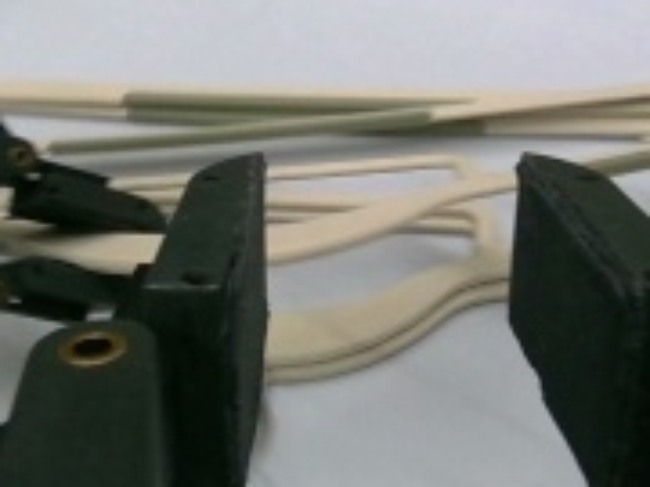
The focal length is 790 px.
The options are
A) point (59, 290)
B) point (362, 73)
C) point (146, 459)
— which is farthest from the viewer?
point (362, 73)

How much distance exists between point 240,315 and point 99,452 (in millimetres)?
23

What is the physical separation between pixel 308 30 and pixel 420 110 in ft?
0.265

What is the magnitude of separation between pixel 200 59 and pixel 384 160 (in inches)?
4.13

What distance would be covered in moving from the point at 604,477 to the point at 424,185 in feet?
0.722

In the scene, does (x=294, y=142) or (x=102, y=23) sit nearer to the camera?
(x=294, y=142)

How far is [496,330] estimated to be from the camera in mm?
258

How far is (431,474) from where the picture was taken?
0.758ft

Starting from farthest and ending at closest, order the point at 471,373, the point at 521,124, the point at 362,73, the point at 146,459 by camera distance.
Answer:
the point at 362,73
the point at 521,124
the point at 471,373
the point at 146,459

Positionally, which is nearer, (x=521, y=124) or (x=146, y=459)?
(x=146, y=459)

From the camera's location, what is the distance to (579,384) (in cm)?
8.7

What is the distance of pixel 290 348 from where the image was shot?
253mm

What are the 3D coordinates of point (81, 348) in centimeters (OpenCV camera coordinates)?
(-2.3, 1.0, 7.5)

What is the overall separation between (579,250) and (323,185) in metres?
0.219

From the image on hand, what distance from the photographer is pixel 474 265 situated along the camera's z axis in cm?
26.7

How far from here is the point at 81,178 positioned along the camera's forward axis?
20.9cm

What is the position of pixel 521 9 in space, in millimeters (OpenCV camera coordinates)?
(93, -111, 361)

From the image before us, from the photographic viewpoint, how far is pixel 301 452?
237 millimetres

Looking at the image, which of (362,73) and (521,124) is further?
(362,73)

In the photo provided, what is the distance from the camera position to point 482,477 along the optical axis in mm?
229

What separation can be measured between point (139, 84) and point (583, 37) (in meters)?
0.198

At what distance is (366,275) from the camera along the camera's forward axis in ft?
0.900

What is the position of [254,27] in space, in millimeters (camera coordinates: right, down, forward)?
(-33, -103, 364)
